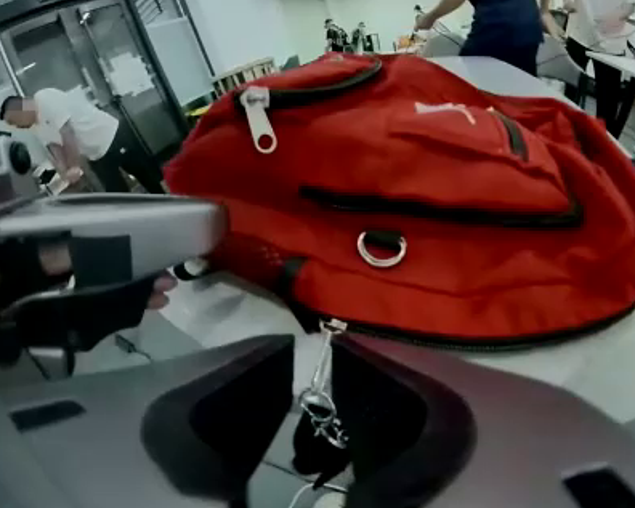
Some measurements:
Question: Along the viewing direction, how far away is the surface at <172, 321>? [m] Tell me briefly.
Answer: Somewhere near 0.200 meters.

Question: What is the true 3D distance from the surface at <130, 116> to the surface at <239, 165>? [m] Answer in a sentence.
Answer: My estimate is 3.248 meters.

Question: Quick one: depth of the surface at <223, 153>? [m] Answer in a sentence.
Answer: It's roughly 0.150 meters from the lens.

Question: Any idea how far the surface at <223, 153> is from the surface at <477, 233>? [m] Tell me briefly.
Answer: About 0.184 meters.

